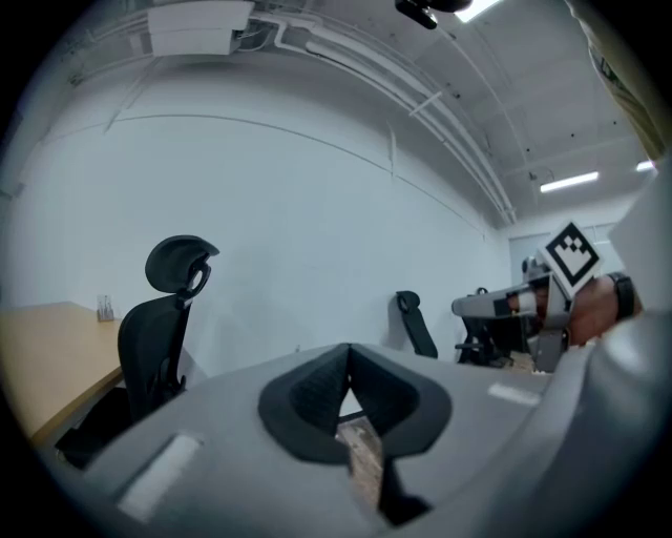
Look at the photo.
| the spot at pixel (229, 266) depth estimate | 74.8 cm |
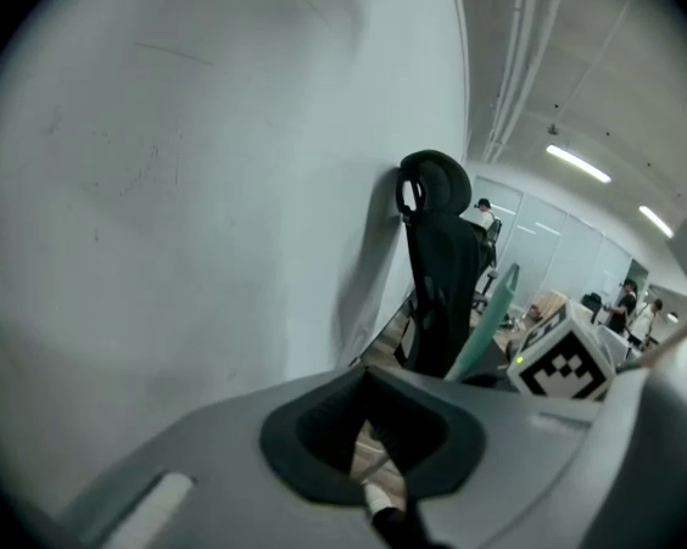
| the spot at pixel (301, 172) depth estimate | 24.6 cm |
